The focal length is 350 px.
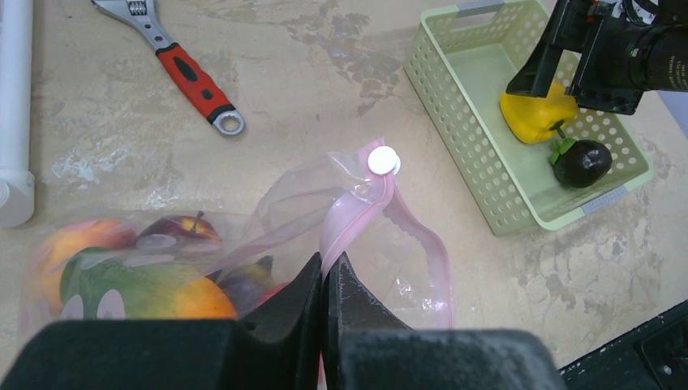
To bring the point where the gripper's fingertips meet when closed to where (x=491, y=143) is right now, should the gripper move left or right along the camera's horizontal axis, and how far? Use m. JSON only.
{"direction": "right", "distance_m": 0.163}

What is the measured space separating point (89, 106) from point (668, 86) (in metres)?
0.56

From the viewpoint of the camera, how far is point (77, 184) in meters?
0.34

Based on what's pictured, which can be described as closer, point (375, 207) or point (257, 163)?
point (375, 207)

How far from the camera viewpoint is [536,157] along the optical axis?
0.49m

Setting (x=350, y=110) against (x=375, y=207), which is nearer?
(x=375, y=207)

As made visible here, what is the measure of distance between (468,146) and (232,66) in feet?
1.00

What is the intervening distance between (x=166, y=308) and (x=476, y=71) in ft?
1.65

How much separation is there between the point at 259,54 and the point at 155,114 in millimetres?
147

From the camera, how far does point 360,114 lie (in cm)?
44.9

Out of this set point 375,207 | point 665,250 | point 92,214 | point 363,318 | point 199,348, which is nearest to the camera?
point 199,348

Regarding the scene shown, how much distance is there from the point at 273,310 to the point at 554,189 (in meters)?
0.51

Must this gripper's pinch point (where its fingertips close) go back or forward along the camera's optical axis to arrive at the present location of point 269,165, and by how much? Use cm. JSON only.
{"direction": "forward", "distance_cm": 24.7}

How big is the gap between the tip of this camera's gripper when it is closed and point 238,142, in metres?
0.29

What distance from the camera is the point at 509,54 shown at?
547 mm

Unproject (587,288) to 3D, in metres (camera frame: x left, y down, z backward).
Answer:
(-0.308, 0.116, -0.446)

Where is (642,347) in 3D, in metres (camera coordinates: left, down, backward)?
(-0.362, 0.184, -0.424)

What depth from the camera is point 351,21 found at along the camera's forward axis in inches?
19.63

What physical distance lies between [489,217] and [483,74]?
23.1cm

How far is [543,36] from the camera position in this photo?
37.8 centimetres

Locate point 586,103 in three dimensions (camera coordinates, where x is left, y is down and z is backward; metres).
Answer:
(-0.262, -0.104, -0.381)

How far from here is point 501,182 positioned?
389 millimetres

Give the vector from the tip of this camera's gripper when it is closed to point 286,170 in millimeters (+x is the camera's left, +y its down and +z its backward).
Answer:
(63, -56, -250)

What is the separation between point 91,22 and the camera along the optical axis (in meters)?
0.40

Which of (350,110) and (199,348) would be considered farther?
(350,110)

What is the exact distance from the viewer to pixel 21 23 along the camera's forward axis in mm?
355

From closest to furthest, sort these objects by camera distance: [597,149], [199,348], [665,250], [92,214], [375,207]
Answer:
[199,348]
[375,207]
[92,214]
[597,149]
[665,250]
